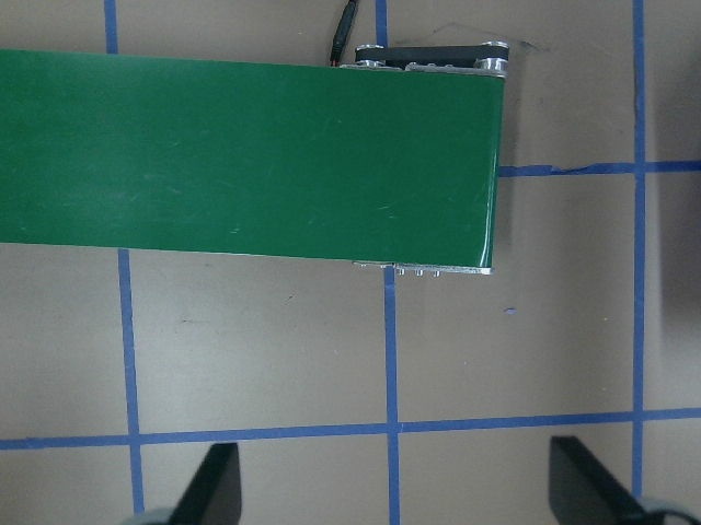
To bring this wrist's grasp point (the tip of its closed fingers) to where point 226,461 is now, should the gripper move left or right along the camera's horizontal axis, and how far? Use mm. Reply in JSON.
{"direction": "left", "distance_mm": 45}

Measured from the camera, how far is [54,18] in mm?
455

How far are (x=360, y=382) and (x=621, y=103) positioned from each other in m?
0.368

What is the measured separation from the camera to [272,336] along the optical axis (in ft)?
1.597

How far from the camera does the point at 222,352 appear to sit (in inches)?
19.14

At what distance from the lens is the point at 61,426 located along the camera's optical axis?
0.485m

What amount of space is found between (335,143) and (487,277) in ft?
0.661

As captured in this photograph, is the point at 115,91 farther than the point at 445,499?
No

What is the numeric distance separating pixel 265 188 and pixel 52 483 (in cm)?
36.6

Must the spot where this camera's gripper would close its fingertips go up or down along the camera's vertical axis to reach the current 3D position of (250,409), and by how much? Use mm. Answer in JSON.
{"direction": "down", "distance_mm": 86}

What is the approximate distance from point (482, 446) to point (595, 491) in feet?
1.362

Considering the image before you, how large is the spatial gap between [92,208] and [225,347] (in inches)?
6.82

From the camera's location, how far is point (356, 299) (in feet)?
1.599

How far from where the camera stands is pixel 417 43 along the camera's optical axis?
0.471 metres

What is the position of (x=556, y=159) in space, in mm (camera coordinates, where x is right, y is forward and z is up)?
(192, 485, 96)

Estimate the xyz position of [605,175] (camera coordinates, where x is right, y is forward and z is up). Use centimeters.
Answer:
(23.9, 48.8, 8.1)

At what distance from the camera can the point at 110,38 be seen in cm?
45.9

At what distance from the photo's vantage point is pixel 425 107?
15.88 inches

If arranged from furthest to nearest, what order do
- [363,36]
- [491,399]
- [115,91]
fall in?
1. [491,399]
2. [363,36]
3. [115,91]

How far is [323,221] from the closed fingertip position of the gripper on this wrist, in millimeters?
264

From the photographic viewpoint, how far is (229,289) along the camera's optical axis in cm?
48.2

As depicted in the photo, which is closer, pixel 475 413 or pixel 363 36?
pixel 363 36

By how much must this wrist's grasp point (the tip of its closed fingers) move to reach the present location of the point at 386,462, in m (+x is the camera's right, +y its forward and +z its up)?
(0.018, 0.341, -0.141)

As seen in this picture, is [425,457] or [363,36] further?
[425,457]

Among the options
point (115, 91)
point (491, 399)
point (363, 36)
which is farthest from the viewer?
point (491, 399)

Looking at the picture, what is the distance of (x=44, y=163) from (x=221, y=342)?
0.701 feet

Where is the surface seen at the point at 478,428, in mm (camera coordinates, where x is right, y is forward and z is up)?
(120, 502, -168)
